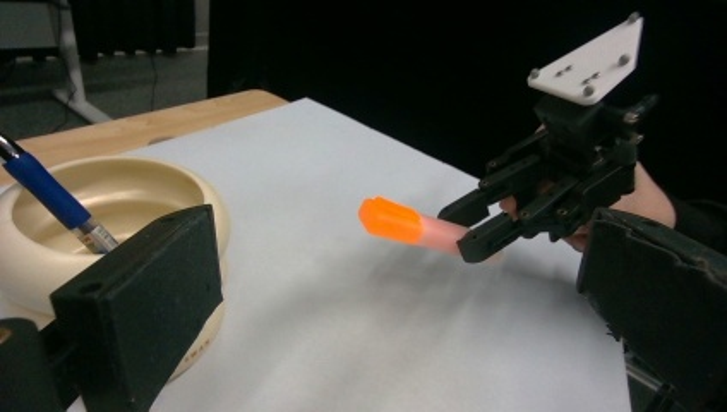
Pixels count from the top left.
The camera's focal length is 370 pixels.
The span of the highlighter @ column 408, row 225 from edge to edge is 2.2 cm.
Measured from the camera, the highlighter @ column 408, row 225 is 23.3 cm away.
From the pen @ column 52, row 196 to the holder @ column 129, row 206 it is 5.5 cm.
